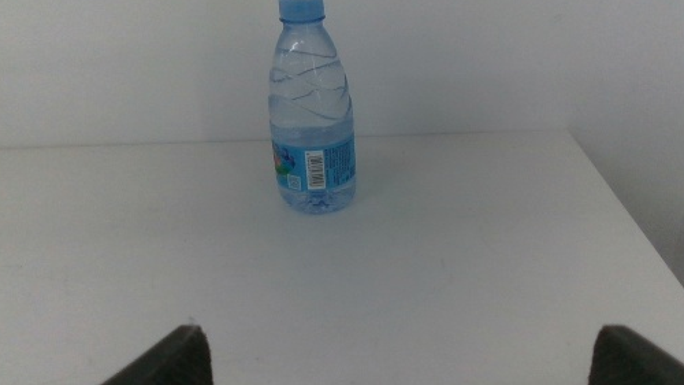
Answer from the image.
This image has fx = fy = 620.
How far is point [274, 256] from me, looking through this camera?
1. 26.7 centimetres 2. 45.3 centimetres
2. 45.3 centimetres
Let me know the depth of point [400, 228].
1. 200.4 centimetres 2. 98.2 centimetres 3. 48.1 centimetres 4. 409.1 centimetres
3. 48.1 centimetres
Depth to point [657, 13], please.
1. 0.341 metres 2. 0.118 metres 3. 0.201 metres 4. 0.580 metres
4. 0.580 metres
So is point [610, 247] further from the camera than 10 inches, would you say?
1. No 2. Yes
2. Yes
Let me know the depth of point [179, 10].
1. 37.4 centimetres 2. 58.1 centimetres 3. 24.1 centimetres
2. 58.1 centimetres
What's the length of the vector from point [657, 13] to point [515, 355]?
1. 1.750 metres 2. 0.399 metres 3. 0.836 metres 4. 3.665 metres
2. 0.399 metres
